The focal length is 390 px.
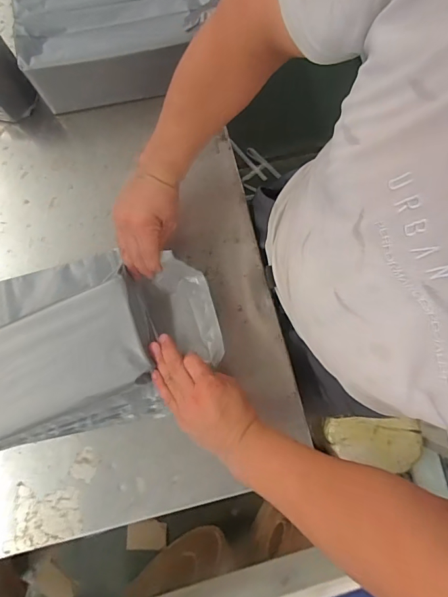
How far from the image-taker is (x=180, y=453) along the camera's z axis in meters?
0.649

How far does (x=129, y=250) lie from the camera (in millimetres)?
537

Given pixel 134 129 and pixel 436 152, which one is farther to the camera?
pixel 134 129

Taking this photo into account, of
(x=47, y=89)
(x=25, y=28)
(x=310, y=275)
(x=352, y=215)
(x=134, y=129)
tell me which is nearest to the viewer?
(x=352, y=215)

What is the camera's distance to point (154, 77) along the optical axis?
23.35 inches

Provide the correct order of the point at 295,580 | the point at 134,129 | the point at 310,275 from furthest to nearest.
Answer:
the point at 295,580
the point at 134,129
the point at 310,275

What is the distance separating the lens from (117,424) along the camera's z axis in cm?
63.5

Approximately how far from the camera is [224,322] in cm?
65.0

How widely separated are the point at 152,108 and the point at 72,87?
14.1 cm

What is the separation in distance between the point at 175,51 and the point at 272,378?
52.5cm

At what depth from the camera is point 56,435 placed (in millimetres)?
629

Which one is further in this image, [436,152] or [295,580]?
[295,580]

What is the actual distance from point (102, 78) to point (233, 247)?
1.152ft

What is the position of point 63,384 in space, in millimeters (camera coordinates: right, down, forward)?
(-209, 104, 531)

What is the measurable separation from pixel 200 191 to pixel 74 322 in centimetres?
29.5

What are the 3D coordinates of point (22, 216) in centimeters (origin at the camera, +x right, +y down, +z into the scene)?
(-34.5, -14.2, 64.0)

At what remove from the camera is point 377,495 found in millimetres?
431

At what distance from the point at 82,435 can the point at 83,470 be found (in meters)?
0.049

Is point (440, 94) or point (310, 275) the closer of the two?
point (440, 94)

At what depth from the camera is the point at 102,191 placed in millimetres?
647

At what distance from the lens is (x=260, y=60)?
37.5 cm

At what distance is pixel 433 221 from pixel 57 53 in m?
0.567

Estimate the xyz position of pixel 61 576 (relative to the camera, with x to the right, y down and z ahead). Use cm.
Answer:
(-53.6, 86.9, 146.4)
